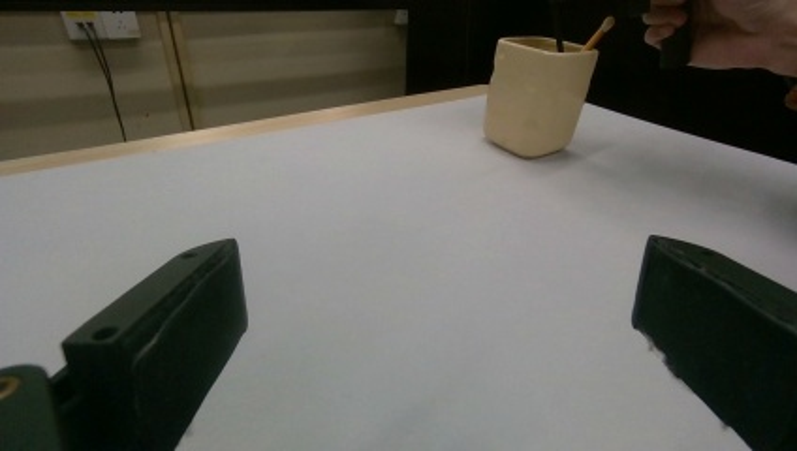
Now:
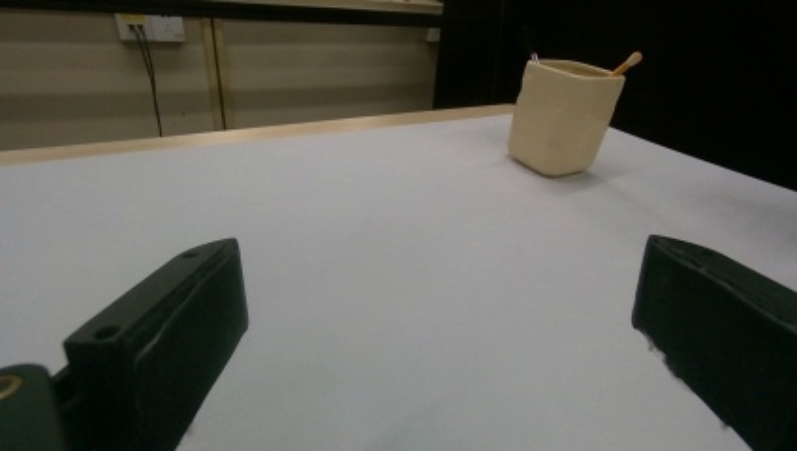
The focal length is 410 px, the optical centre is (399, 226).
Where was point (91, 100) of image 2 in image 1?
[44, 106]
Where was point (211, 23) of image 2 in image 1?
[167, 17]
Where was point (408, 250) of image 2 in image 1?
[387, 249]
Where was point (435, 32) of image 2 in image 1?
[402, 14]
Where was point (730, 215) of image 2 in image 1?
[710, 186]
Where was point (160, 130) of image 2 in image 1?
[124, 134]
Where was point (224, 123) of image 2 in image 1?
[192, 121]
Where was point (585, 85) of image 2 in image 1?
[559, 62]
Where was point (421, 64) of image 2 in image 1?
[392, 48]
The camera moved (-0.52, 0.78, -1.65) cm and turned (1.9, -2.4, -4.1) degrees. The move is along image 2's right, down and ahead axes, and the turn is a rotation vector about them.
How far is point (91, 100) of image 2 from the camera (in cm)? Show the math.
In image 1: (44, 106)
Lens distortion: small
With the camera's turn undone = (44, 106) rotated by (-1.9, 2.4, 4.1) degrees = (85, 101)
Shift in x = 85 - 91 = -6 px, too small to triangulate
Estimated depth: about 120.1 cm
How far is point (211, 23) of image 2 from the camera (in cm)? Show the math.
In image 1: (167, 17)
Lens distortion: small
With the camera's turn undone = (167, 17) rotated by (-1.9, 2.4, 4.1) degrees = (207, 23)
Shift in x = 207 - 211 = -4 px, too small to triangulate
Estimated depth: about 130.4 cm
